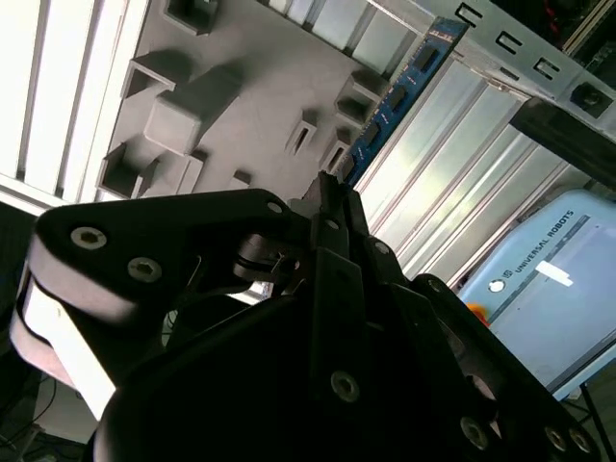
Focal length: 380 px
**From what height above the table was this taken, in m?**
0.351 meters

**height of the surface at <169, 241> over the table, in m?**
0.284 meters

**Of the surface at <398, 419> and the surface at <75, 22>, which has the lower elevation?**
The surface at <75, 22>

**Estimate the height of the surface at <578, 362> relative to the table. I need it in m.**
0.025 meters

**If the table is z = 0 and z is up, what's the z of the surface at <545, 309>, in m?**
0.030 meters

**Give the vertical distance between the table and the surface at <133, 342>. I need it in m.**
0.303 meters

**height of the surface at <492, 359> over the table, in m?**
0.284 meters

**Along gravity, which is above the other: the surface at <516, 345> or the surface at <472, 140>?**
The surface at <516, 345>

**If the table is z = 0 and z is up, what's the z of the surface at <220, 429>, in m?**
0.320 meters

